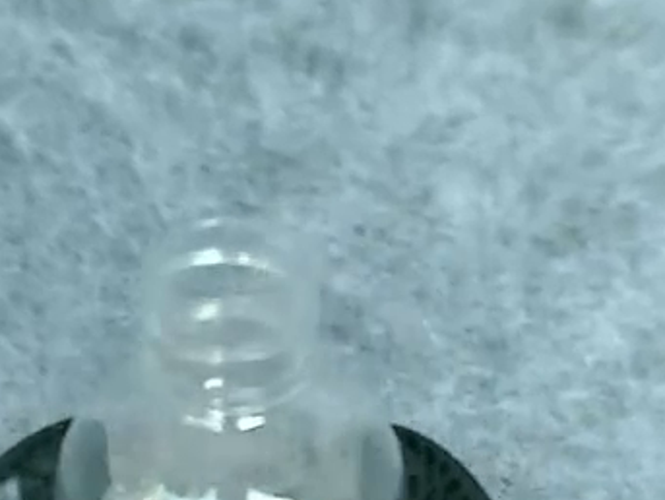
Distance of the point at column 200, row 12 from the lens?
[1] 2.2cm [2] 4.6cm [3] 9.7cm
[3] 9.7cm
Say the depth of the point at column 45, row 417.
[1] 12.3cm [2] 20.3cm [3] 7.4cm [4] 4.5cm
[1] 12.3cm
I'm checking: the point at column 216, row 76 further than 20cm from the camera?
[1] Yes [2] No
[2] No
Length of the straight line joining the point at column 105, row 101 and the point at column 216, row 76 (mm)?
14mm
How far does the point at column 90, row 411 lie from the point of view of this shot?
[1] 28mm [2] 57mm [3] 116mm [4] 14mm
[3] 116mm
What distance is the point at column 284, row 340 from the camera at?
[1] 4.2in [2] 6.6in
[1] 4.2in
